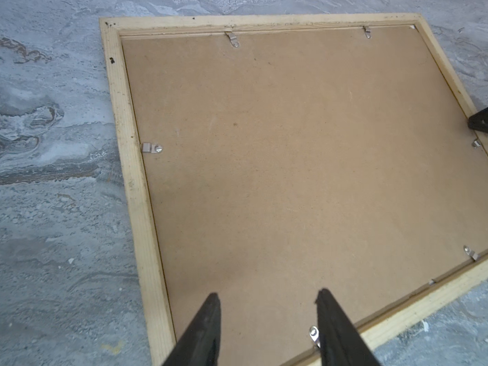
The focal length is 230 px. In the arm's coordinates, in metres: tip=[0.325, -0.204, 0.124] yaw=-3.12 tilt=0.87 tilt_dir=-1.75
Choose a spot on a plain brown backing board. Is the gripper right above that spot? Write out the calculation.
Plain brown backing board: at (320, 178)
Where the gripper would land: (236, 289)
Offset right in the image ~ 0.081 m
Offset up in the image ~ 0.094 m
Image right, in the arm's axes = (cos(yaw), sin(yaw)) = (cos(-3.12), sin(-3.12)) = (-1.000, -0.022)
Image up, in the arm's axes = (-sin(yaw), cos(yaw)) = (0.022, -1.000)
Move = offset right * image right + offset up * image up = 0.081 * (-1.000, -0.022) + 0.094 * (0.022, -1.000) = (-0.079, -0.096) m
New position = tip + move = (0.325, -0.204) + (-0.079, -0.096) = (0.246, -0.300) m
Distance to move = sqrt((-0.079)**2 + (-0.096)**2) = 0.124 m
Lined up (within 0.02 m)? 0.124 >= 0.02, so no
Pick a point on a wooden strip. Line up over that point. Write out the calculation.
Wooden strip: at (147, 256)
Where the gripper would land: (236, 289)
Offset right in the image ~ -0.069 m
Offset up in the image ~ 0.022 m
Image right, in the arm's axes = (cos(yaw), sin(yaw)) = (cos(-3.12), sin(-3.12)) = (-1.000, -0.022)
Image up, in the arm's axes = (-sin(yaw), cos(yaw)) = (0.022, -1.000)
Move = offset right * image right + offset up * image up = -0.069 * (-1.000, -0.022) + 0.022 * (0.022, -1.000) = (0.069, -0.020) m
New position = tip + move = (0.325, -0.204) + (0.069, -0.020) = (0.394, -0.224) m
Distance to move = sqrt(0.069**2 + (-0.020)**2) = 0.072 m
Lined up before the move (within 0.02 m)? 0.072 >= 0.02, so no
